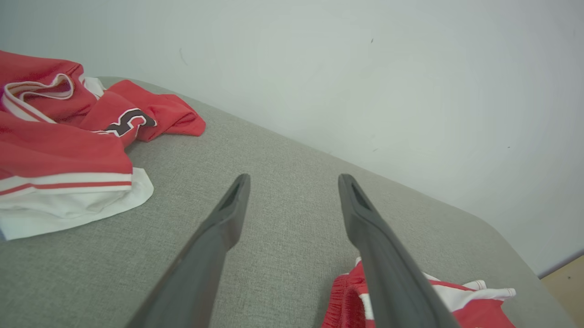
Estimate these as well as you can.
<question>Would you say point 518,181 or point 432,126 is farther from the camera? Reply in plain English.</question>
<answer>Looks like point 518,181.</answer>
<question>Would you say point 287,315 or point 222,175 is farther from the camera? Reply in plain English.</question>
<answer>Looks like point 222,175.</answer>
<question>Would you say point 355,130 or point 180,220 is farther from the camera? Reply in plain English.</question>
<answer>Looks like point 355,130.</answer>
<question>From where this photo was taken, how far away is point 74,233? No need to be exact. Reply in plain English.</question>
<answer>The camera is 7 in from point 74,233.</answer>
